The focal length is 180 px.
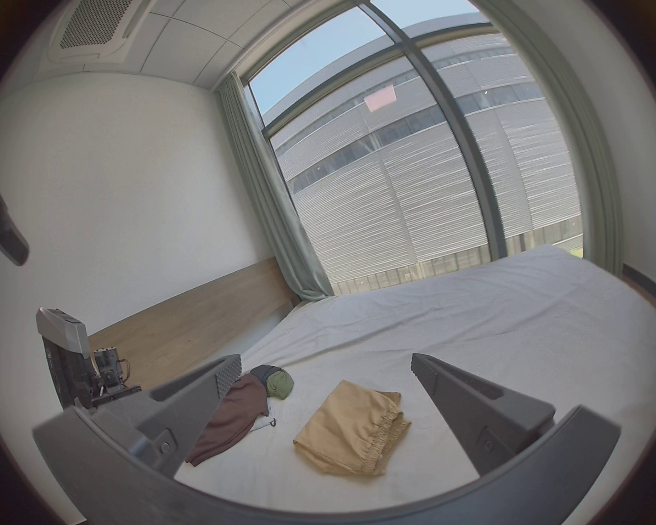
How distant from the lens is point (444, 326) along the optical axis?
2.052 feet

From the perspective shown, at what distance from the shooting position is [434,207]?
1.146 meters

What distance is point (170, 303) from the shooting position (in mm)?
796

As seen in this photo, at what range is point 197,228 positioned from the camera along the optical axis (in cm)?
108.4

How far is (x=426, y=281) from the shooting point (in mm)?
1103

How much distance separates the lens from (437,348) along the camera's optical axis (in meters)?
0.533

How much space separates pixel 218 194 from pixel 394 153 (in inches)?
54.20

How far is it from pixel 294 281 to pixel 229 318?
1.975 feet

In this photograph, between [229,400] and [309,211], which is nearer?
[229,400]

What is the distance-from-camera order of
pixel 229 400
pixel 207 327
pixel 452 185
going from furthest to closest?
pixel 452 185, pixel 207 327, pixel 229 400

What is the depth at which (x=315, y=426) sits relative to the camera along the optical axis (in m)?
0.384

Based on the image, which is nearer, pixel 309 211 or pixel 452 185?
pixel 452 185

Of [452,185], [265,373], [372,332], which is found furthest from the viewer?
[452,185]

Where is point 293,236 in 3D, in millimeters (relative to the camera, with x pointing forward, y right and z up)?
(1453, -274, 209)

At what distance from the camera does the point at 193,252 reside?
1.025 meters

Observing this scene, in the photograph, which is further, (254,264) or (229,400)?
(254,264)

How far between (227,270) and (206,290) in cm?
23.1

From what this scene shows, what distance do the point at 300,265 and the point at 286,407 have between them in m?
1.101

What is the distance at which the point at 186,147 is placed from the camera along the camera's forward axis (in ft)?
3.564

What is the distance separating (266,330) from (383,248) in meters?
1.086

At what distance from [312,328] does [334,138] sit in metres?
1.396

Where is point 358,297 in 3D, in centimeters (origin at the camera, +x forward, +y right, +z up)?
(129.4, 22.2, -24.9)

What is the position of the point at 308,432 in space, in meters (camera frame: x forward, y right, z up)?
(0.368, -0.050, -0.441)
